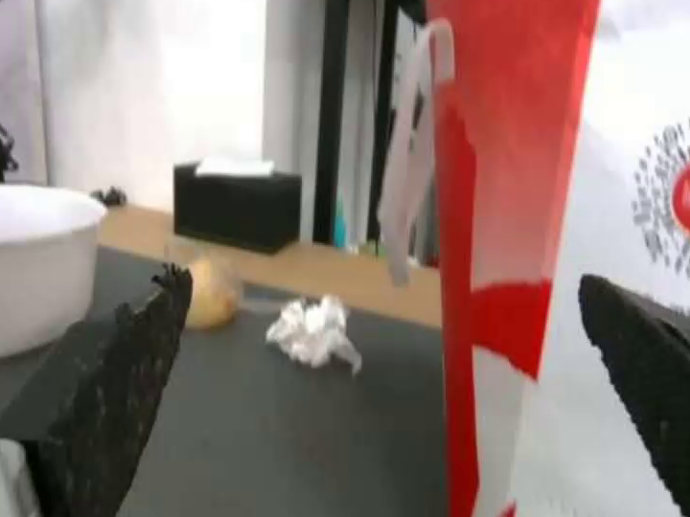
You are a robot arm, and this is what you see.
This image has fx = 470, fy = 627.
<question>How far is the surface at [541, 265] from me, looking through this camera?</question>
<answer>Roughly 7.4 in.</answer>
<question>The surface at [215, 491] — depth?</question>
<answer>Roughly 13.5 in.</answer>
<question>The surface at [563, 435] is how far from the camera?</question>
<answer>Roughly 7.4 in.</answer>
<question>Which sits further from the lens, the surface at [310, 101] or the surface at [441, 63]?</question>
<answer>The surface at [310, 101].</answer>
<question>The surface at [226, 341] — depth?</question>
<answer>Roughly 20.9 in.</answer>
<question>Depth of the surface at [232, 287] from the viewer?</question>
<answer>Roughly 22.0 in.</answer>
<question>Work out how far the surface at [441, 63] is from the surface at [310, 101].</question>
<answer>Roughly 36.8 in.</answer>
